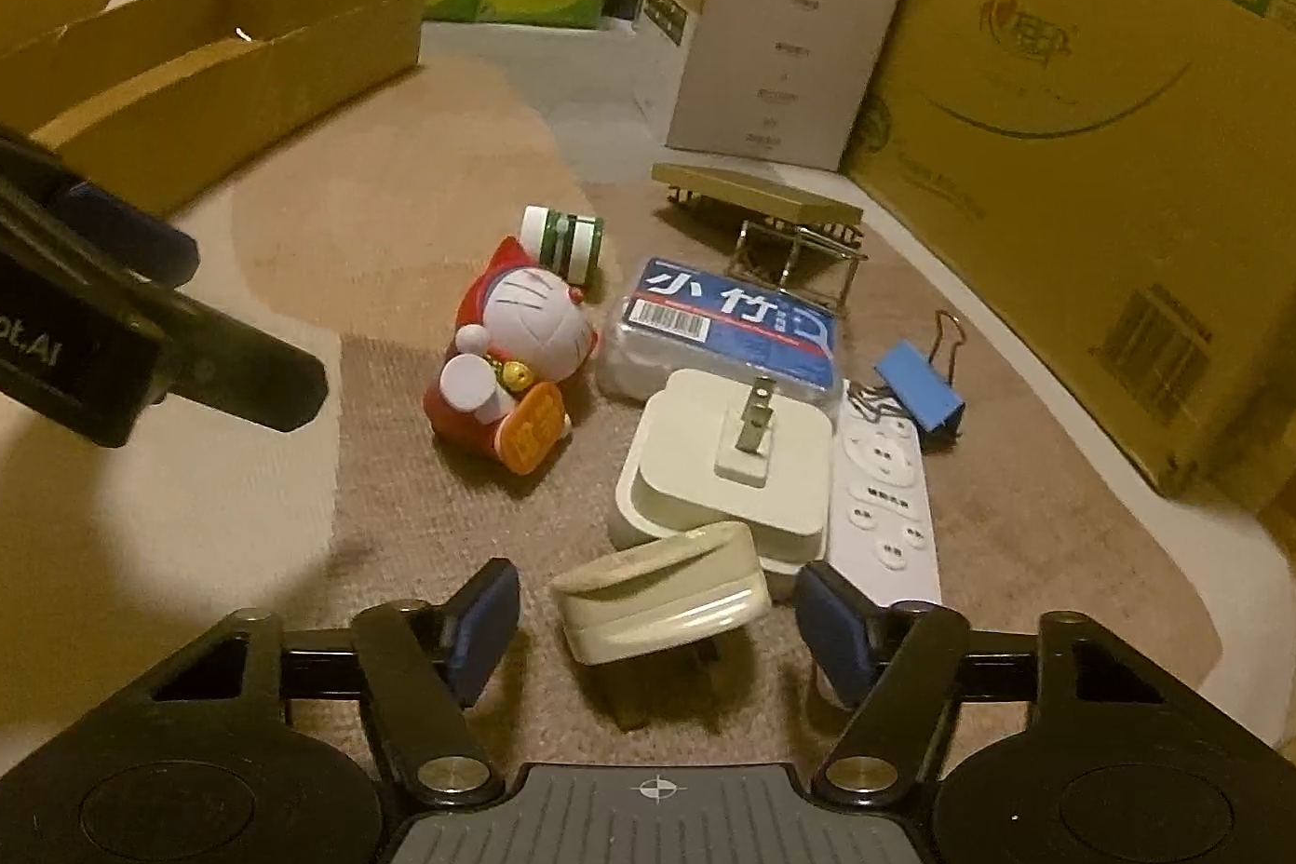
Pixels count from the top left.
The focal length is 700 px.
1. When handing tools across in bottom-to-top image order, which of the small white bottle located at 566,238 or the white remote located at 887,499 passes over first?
the white remote
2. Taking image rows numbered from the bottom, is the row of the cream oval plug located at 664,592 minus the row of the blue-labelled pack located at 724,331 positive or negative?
negative
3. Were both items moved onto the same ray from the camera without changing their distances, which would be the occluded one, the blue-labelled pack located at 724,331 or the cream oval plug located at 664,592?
the blue-labelled pack
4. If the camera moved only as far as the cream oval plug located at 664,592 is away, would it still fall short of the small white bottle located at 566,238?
yes
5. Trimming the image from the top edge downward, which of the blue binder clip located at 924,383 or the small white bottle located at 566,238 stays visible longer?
the blue binder clip
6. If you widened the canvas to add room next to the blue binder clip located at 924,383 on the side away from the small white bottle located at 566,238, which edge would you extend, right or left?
right
